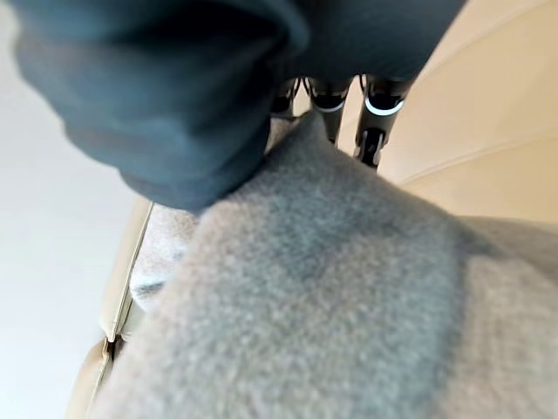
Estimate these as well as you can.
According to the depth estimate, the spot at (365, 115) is 129 mm from the camera.
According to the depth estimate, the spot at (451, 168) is 418 mm from the camera.
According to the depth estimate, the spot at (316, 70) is 76 mm from the camera.
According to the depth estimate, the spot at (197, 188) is 64 mm from the camera.
